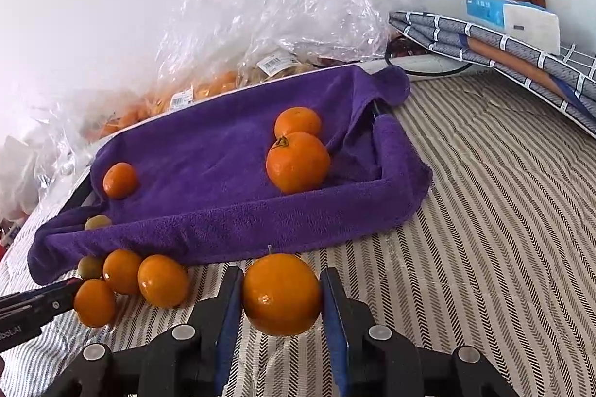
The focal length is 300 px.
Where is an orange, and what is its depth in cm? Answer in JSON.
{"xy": [282, 293], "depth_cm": 10.2}
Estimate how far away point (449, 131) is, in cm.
22.3
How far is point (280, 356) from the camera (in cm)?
13.2
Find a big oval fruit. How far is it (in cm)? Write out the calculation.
Location: (298, 159)
Edge pixels: (266, 170), (329, 154)
Span in the image = √((329 - 266)² + (170 - 154)²) = 65 px
Physical span ≈ 4.2 cm
Depth = focal length × physical span / span in the image = 300 × 4.2 / 65 = 19.4 cm
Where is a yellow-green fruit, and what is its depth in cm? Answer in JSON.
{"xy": [91, 267], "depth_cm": 20.5}
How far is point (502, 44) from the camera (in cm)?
19.7
